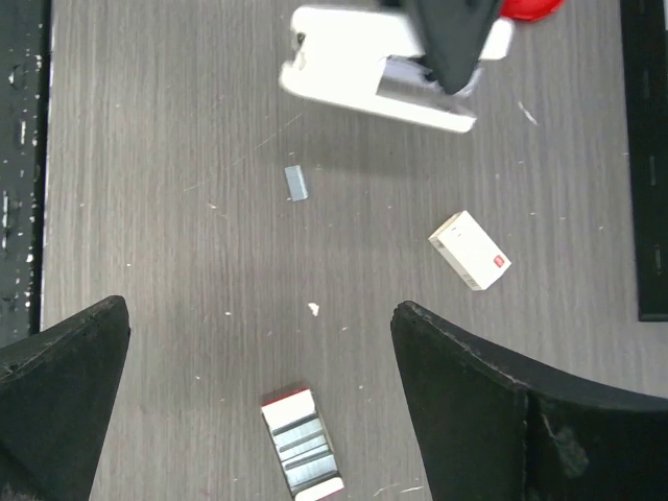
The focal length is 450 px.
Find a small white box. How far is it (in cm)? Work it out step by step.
Position in the image: (462, 242)
Edges: (445, 222), (495, 280)
Span in pixels = √((495 - 445)² + (280 - 222)²) = 77 px
Physical span ≈ 5.7 cm
Depth = focal length · physical span / span in pixels = 450 · 5.7 / 77 = 33.3 cm
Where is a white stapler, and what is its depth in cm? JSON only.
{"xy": [349, 39], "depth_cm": 19.6}
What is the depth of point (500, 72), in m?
0.367
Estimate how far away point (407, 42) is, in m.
0.199
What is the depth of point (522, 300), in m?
0.355
